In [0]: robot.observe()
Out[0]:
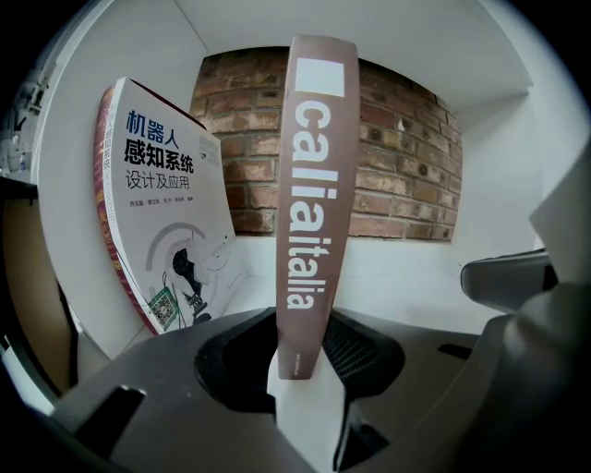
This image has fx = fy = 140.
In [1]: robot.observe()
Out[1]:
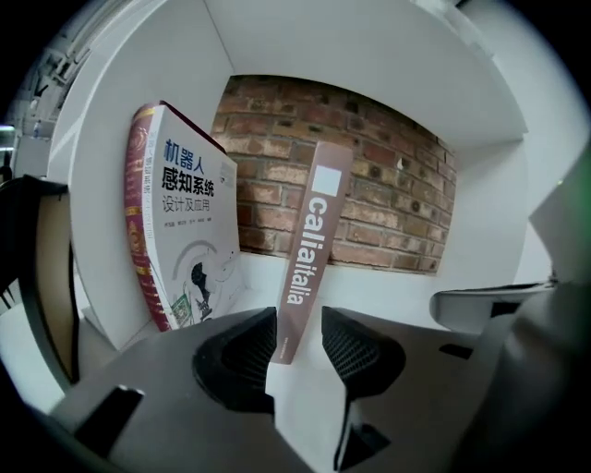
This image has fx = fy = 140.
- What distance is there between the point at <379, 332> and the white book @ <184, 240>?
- 17.9 cm.
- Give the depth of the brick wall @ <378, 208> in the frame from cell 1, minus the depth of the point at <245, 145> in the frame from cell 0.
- 8.3 cm.
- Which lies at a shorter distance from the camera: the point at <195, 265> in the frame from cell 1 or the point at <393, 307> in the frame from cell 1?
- The point at <195, 265> in the frame from cell 1.
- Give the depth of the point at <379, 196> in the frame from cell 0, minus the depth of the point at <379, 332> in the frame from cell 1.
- 26.5 cm.
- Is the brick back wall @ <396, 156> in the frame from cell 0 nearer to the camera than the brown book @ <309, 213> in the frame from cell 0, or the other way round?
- The brown book.
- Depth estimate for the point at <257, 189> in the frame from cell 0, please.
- 30.2 cm.
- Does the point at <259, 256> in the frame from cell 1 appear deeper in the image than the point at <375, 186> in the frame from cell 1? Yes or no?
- No.
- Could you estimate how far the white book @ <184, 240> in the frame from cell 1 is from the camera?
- 12.7 cm.
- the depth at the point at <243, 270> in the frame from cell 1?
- 28.9 cm.
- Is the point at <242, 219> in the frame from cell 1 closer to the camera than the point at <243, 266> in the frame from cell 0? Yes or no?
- No.
